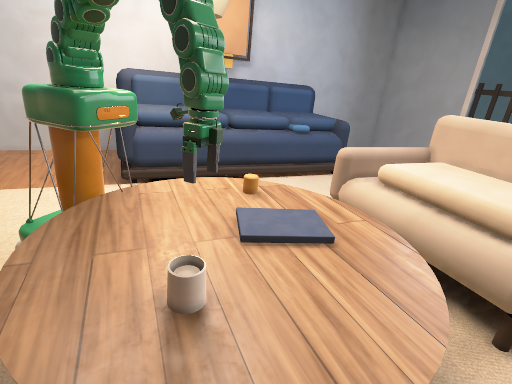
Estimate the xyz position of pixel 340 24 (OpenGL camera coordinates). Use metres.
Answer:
(1.194, 2.368, -4.153)

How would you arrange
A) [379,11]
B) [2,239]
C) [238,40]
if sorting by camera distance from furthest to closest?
[379,11] > [238,40] > [2,239]

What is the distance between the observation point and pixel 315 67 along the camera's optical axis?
4242mm

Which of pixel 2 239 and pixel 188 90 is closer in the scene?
pixel 188 90

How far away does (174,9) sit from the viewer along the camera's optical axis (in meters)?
0.603

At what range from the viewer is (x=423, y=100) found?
423.2 centimetres

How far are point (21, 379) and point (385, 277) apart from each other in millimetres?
841

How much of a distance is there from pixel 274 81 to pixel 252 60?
1.383ft

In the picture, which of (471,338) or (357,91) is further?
(357,91)

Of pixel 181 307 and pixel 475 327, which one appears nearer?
pixel 181 307

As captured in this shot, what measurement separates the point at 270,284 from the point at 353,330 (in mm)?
223

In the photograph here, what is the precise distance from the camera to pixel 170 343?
573 mm

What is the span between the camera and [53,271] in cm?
73.7

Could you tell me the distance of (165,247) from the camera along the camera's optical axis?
0.883 metres

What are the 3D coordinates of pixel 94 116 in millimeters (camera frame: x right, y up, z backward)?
(-572, 267, -1041)

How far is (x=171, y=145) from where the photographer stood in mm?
2582

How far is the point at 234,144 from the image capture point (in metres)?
2.811

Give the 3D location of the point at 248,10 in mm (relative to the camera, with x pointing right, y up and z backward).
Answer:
(-91, 2198, -3558)

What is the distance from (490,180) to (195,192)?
162.1cm

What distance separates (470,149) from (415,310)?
1660 mm

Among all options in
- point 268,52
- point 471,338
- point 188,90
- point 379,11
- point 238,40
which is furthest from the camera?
point 379,11

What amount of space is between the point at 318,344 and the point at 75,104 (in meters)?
1.024

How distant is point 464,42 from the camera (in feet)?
12.083
